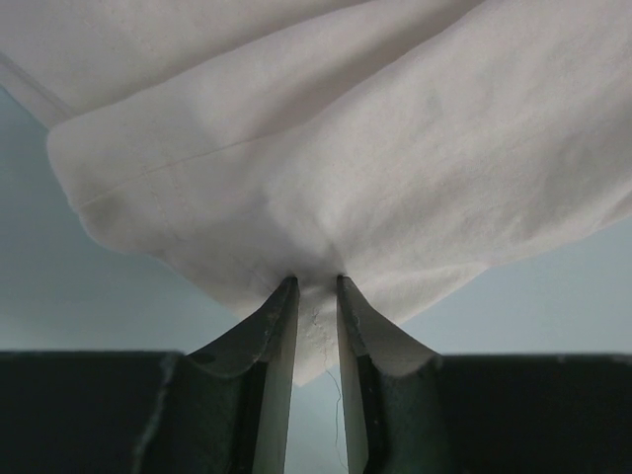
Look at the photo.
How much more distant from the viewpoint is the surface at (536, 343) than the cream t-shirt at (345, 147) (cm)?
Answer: 9.4
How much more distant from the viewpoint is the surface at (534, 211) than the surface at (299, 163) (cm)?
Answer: 2.5
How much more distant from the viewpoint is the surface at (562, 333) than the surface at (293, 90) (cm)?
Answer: 10.2
